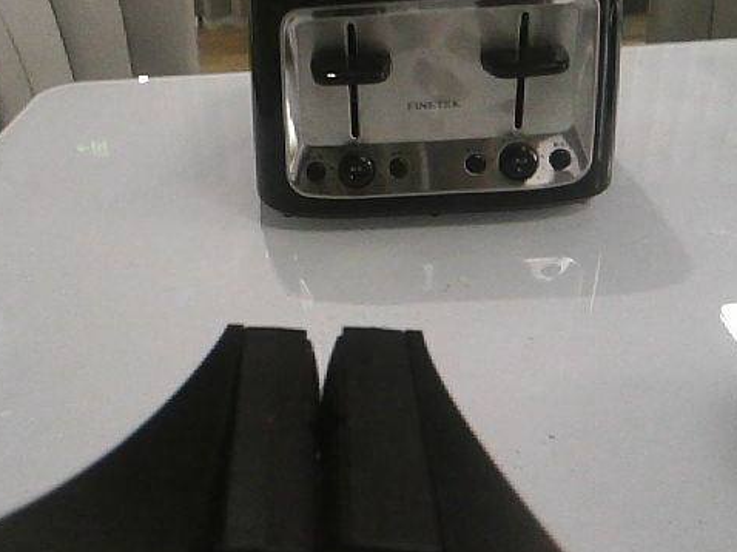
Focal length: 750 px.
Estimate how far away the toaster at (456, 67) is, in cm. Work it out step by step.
Actual span ≈ 25.0 cm
Endpoints: (251, 74), (618, 62)
Apparent span = √((618 − 251)² + (74 − 62)²) = 367 px
Distance from the camera = focal length × actual span ÷ apparent span = 750 × 25.0 ÷ 367 = 51.1 cm
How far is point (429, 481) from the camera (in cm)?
8.0
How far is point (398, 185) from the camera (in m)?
0.546
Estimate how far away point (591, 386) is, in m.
0.403
